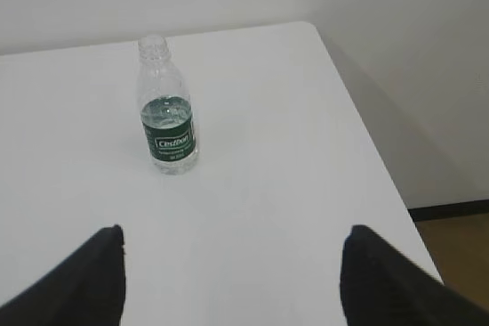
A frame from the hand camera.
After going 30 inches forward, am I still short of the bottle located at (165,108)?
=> no
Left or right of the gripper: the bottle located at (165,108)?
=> The answer is left.
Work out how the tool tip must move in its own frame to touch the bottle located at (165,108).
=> Go 2.4 inches left, 3.1 inches down and 13.5 inches forward.
